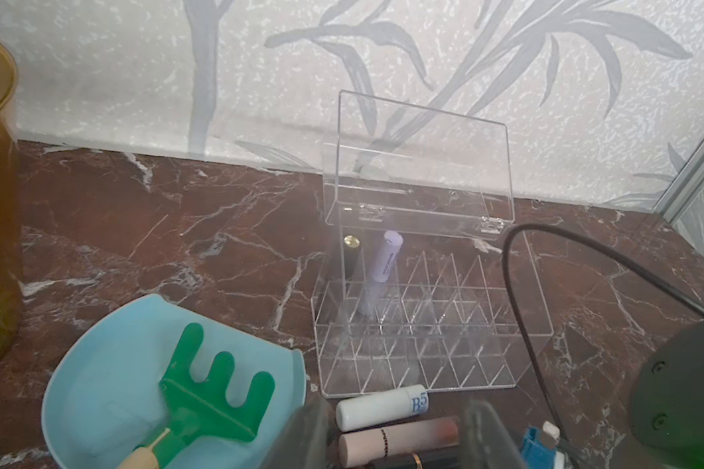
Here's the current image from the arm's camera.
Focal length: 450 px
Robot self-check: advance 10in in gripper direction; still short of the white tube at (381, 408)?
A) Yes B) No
B
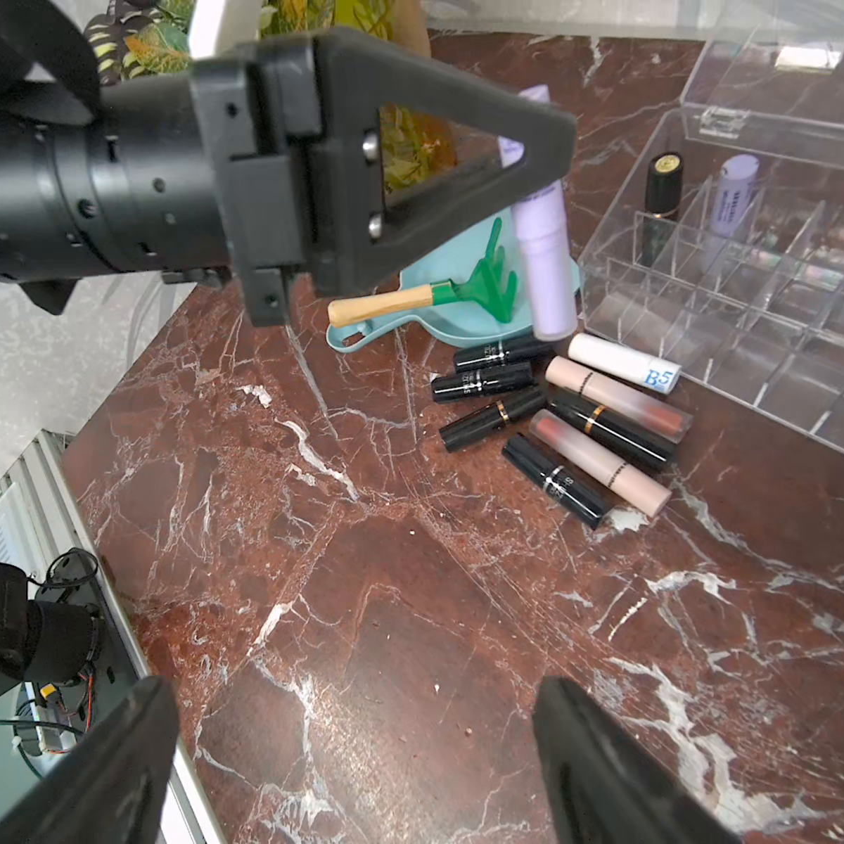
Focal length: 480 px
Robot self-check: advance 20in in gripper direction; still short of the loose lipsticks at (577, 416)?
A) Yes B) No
B
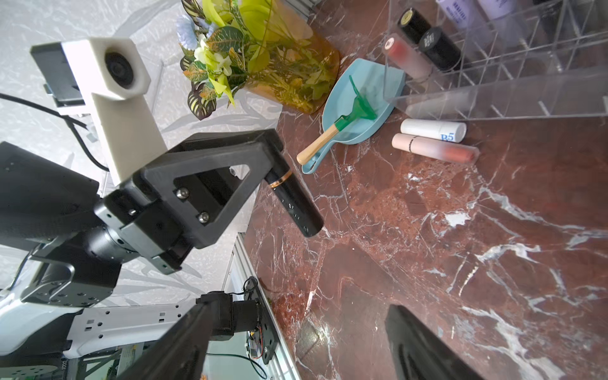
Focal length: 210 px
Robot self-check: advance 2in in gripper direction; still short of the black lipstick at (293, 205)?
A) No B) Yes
B
